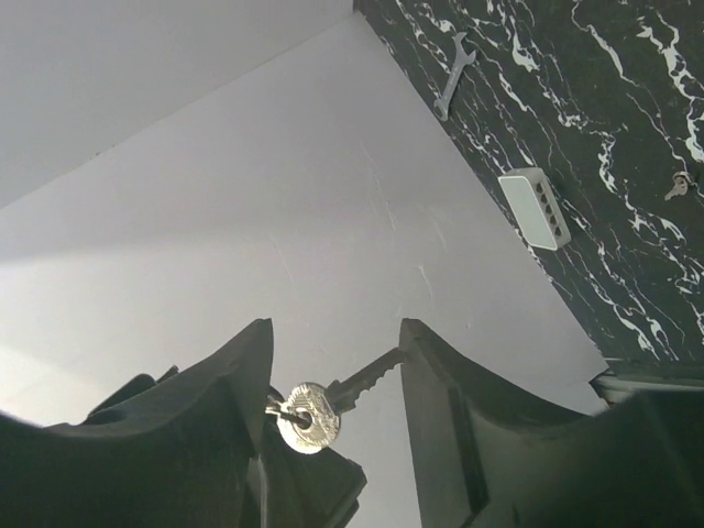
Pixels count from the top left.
Camera-to-point (338, 147) range, in centimeters? Reply in plain English.
Answer: It's 81.2 cm away.
Camera-to-point (418, 417) range, in centimeters? Reply in plain English.
Answer: It's 11.4 cm away.
Camera-to-point (361, 62) range, in centimeters? Reply in plain English.
Answer: It's 84.2 cm away.
